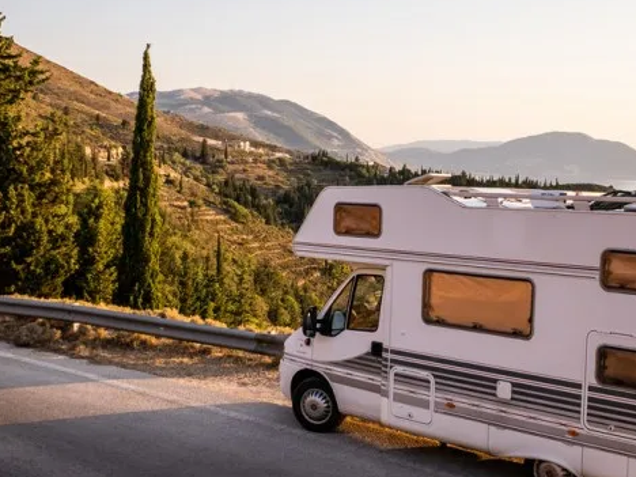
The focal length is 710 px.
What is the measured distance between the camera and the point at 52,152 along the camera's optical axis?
26.3 m

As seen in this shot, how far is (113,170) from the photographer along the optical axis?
8275 centimetres

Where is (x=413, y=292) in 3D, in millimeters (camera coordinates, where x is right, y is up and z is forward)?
(1103, -618, 7943)

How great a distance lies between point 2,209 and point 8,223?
1.72 feet

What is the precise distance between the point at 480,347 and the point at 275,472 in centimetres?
260

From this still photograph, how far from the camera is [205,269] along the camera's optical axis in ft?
199

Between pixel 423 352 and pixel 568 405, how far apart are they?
5.84ft

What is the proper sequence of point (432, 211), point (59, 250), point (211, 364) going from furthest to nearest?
point (59, 250), point (211, 364), point (432, 211)

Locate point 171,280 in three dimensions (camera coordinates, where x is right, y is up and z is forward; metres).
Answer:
(-9.99, -2.95, 50.58)

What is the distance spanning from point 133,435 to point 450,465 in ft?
12.6

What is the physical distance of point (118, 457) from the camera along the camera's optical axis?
321 inches

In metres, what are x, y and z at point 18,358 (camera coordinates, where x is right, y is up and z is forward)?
(-5.15, -2.09, 12.90)

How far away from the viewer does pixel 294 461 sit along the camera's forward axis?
8.05 metres

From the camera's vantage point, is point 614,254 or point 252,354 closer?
point 614,254

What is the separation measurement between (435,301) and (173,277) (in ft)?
150

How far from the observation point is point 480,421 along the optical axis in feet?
24.2

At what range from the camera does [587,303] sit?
257 inches

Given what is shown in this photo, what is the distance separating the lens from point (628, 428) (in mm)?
6253

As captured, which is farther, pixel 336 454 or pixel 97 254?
pixel 97 254

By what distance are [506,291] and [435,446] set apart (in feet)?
8.31

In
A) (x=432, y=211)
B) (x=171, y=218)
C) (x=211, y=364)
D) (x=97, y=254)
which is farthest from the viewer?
(x=171, y=218)

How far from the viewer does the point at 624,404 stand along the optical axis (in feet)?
20.6

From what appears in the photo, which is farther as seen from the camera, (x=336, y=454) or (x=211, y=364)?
(x=211, y=364)
